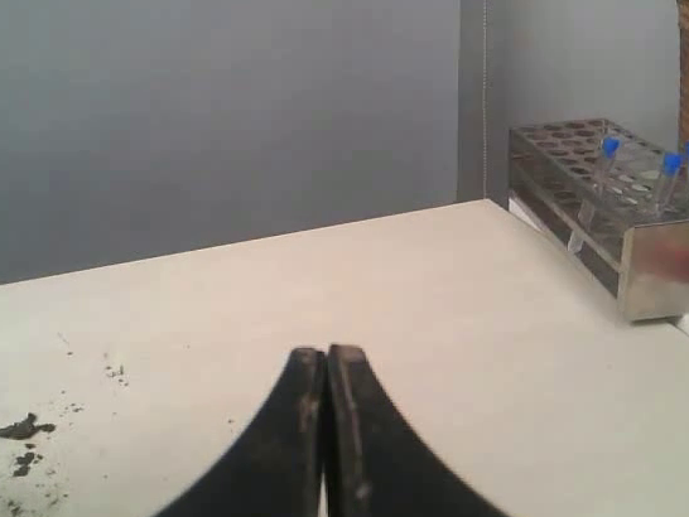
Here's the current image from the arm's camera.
<question>Where along the depth axis is the spot at (569, 421), counting from the camera, in cm? Digits only.</question>
<answer>42</answer>
<question>Camera-to-spot at (631, 75) range, in cm? Digits only.</question>
<answer>86</answer>
<question>What distance separates the spot at (183, 170) from the camera, in cm? Digits only.</question>
<answer>92</answer>
<question>Pick the farther one: the spot at (165, 178) or the spot at (501, 334).</question>
<answer>spot at (165, 178)</answer>
<question>How do the spot at (284, 139) and the spot at (56, 401) compare, which is closer to the camera?</question>
<answer>spot at (56, 401)</answer>
